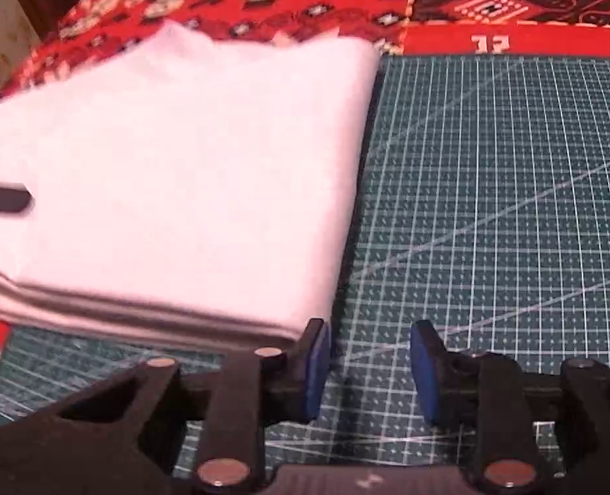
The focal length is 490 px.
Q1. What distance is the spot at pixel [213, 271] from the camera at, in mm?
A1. 215 millimeters

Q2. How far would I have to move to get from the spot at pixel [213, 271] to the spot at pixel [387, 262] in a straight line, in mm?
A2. 80 millimeters

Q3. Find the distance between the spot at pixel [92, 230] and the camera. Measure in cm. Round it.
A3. 25 centimeters

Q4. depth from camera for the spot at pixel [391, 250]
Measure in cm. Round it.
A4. 23 centimeters

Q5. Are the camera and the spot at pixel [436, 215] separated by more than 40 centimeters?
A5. no

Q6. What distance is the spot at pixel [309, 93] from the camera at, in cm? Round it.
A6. 28 centimeters

